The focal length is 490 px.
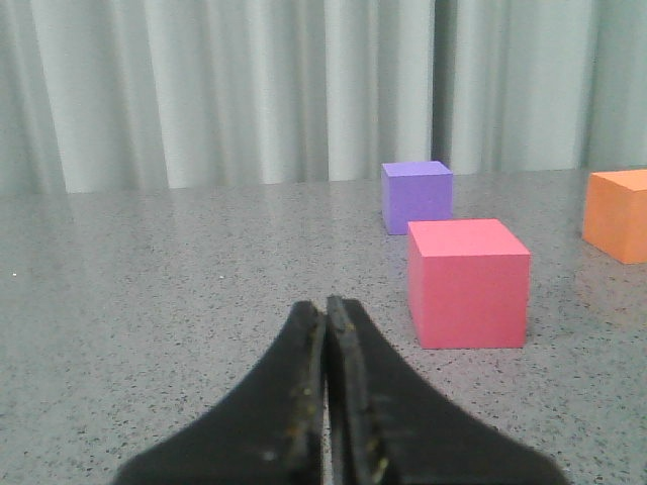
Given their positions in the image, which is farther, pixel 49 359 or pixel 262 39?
pixel 262 39

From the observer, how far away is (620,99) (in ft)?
2.327

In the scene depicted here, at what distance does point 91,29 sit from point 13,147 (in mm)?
202

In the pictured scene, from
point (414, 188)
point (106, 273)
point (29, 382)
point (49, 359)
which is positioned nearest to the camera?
point (29, 382)

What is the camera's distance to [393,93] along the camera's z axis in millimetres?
692

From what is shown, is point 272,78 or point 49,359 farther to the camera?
point 272,78

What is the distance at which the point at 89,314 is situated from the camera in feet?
1.185

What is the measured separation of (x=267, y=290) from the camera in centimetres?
38.3

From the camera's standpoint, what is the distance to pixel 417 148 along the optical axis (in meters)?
0.703

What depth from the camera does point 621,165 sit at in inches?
28.81

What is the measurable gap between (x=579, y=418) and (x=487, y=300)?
0.074 metres

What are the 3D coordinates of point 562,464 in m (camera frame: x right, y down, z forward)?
(0.101, 0.104, 0.213)

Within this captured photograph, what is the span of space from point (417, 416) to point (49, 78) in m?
0.724

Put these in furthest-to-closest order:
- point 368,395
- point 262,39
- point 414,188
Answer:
point 262,39 > point 414,188 > point 368,395

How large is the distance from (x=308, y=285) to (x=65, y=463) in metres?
0.201

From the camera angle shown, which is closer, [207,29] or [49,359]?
[49,359]

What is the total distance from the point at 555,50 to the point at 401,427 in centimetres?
72.2

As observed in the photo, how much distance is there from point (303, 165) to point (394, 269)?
1.181 ft

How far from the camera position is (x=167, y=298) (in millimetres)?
378

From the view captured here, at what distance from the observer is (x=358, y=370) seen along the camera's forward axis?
0.084 m

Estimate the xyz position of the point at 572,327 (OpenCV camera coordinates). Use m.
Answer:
(0.156, 0.068, 0.313)

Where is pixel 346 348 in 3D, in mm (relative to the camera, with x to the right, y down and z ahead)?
(4, 24, 94)

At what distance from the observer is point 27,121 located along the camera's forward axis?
0.707 m
